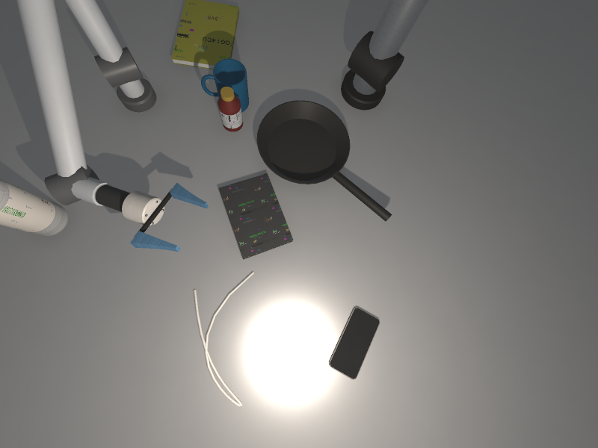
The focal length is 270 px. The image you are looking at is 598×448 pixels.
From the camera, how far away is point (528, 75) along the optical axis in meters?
0.911

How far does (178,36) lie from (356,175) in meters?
0.632

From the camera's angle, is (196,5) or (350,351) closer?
(350,351)

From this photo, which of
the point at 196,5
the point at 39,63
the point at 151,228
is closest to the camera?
the point at 39,63

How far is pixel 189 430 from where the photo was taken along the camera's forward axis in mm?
553

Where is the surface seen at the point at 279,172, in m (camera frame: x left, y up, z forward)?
(0.050, 0.135, 0.714)

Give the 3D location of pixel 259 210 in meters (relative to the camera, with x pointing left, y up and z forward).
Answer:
(0.097, 0.032, 0.669)

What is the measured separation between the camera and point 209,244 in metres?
0.651

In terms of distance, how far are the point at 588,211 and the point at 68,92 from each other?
1.322 m

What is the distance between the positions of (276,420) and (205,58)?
3.006 ft

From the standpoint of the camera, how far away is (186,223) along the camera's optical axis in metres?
0.657

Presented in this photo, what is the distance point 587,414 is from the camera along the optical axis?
653 mm

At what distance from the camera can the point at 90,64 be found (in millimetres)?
733

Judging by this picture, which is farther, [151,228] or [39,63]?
[151,228]

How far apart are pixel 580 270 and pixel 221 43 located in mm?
1177

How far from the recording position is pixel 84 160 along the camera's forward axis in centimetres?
56.3

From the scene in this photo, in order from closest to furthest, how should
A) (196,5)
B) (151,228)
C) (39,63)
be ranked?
(39,63)
(151,228)
(196,5)

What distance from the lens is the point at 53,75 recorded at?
19.10 inches

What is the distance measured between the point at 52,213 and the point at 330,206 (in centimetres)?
61.7

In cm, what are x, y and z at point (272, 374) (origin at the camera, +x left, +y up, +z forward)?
(5.8, -32.7, 59.6)

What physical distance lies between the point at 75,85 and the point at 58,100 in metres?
0.291

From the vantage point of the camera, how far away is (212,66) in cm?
76.7

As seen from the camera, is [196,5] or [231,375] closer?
[231,375]
